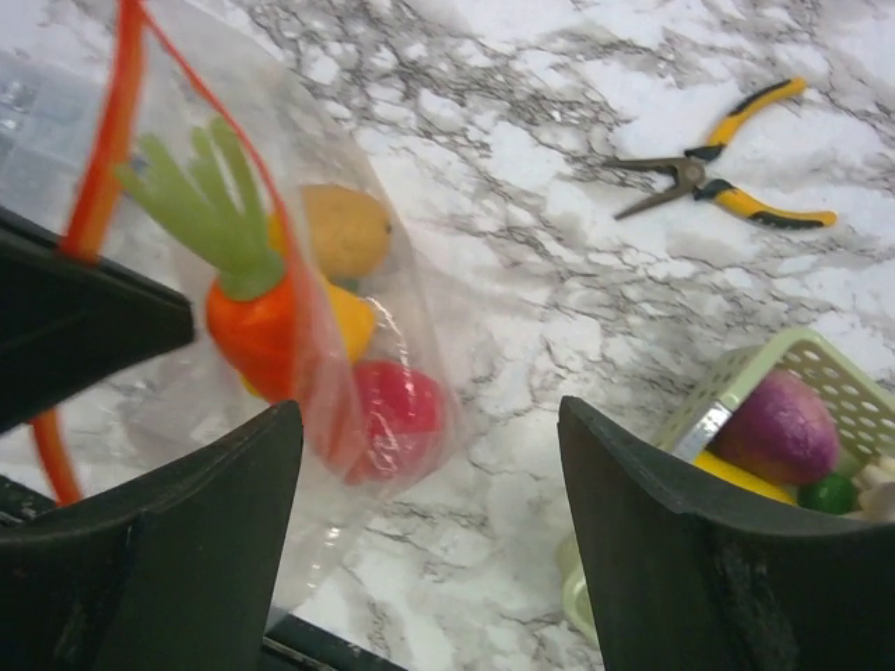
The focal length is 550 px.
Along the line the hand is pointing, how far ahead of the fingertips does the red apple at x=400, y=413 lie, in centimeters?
8.6 centimeters
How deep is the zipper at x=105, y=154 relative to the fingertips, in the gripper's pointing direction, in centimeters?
5.9 centimeters
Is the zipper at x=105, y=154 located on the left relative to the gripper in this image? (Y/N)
Y
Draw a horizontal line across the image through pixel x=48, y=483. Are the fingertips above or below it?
above
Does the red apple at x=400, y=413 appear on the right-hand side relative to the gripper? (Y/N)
N
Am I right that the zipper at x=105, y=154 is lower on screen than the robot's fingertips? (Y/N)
N
